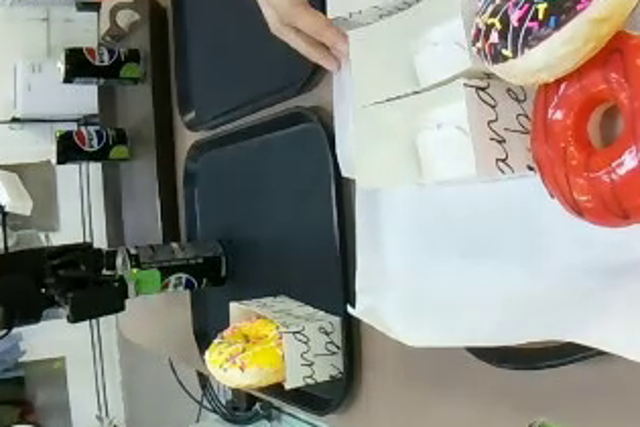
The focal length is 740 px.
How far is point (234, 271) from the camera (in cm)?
73.0
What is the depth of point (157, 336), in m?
1.055
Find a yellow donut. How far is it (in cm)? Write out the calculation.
Pixel: (244, 358)
Edges: (238, 324), (251, 388)
Size in the image = √((251 − 238)² + (388 − 324)²) = 65 px
True size ≈ 5.3 cm
Distance from the camera = focal length × true size ÷ size in the image = 740 × 5.3 ÷ 65 = 60.3 cm
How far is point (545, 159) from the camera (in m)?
0.324
